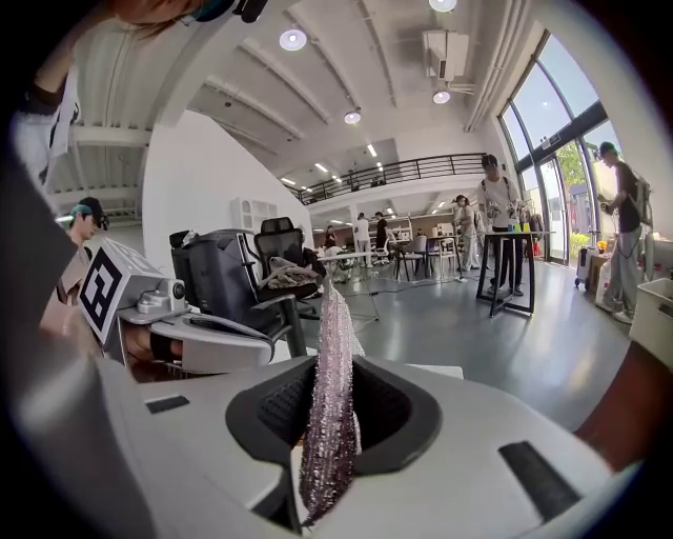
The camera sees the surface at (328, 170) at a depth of 19 feet.
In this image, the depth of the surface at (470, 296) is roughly 5 feet.
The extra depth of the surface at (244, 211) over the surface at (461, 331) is 5 feet.
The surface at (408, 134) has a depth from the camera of 14 feet.
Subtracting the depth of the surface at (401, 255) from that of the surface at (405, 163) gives 5 feet.
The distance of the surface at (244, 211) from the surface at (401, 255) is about 10 feet.
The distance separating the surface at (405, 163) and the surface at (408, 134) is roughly 4 feet.
